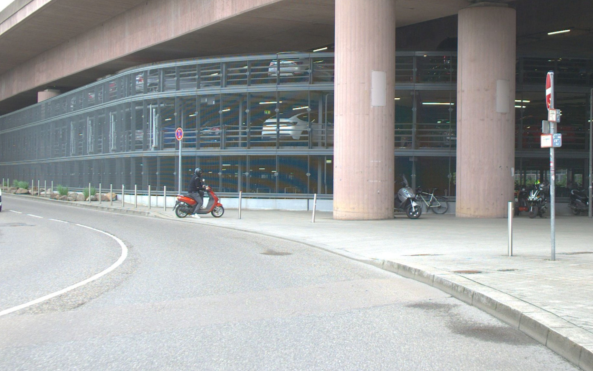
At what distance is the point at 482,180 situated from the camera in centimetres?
3758

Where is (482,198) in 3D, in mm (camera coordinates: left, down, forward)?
(-6333, 436, 37626)

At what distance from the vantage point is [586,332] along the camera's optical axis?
9570mm

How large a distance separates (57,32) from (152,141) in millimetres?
20203

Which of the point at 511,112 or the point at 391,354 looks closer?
the point at 391,354

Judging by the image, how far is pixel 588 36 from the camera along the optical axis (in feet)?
159

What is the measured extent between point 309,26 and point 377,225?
16.5m

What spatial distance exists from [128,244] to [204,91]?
77.7ft

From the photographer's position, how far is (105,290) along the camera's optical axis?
14.2m

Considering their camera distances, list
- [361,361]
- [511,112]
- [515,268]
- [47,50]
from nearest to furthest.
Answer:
1. [361,361]
2. [515,268]
3. [511,112]
4. [47,50]

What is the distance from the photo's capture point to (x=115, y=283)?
15293 millimetres

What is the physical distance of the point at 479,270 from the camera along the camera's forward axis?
1571 cm

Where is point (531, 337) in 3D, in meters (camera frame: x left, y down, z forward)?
(-2.21, 1.42, 10.39)

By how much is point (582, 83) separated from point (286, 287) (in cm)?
3188

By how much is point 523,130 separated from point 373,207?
1081 centimetres

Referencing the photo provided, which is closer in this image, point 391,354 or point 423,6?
point 391,354

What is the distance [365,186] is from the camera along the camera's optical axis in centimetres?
3549

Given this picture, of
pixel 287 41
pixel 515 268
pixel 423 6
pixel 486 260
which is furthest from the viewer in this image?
pixel 287 41

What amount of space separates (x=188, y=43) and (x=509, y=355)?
44.6m

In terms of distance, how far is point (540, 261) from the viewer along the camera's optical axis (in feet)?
57.5

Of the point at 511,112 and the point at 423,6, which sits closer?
the point at 511,112

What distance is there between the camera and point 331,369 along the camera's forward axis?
335 inches

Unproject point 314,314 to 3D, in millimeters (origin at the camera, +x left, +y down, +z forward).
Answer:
(-189, 1381, 11877)
